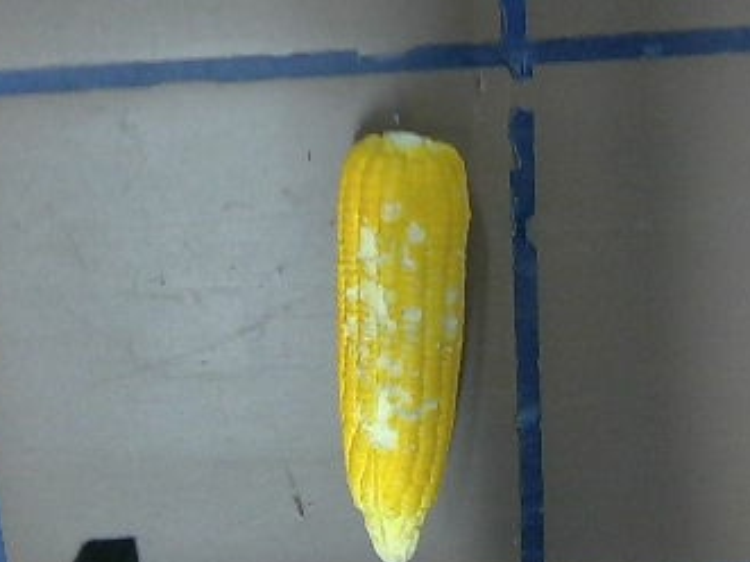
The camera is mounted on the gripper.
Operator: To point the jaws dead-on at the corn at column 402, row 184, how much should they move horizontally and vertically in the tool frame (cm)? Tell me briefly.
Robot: You'd go 0.1 centimetres left and 3.4 centimetres up.
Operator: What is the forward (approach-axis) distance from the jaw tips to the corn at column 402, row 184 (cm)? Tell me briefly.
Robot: The corn at column 402, row 184 is 22.0 centimetres ahead.
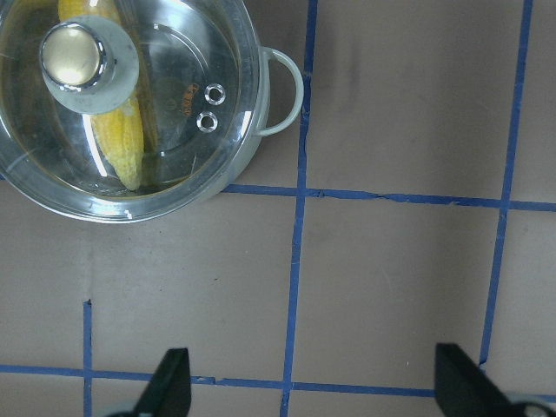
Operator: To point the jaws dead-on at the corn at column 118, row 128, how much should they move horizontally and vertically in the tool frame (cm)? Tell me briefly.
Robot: You'd go 16.0 centimetres left and 11.2 centimetres up.
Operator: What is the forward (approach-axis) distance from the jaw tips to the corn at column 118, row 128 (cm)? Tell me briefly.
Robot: The corn at column 118, row 128 is 21.8 centimetres ahead.
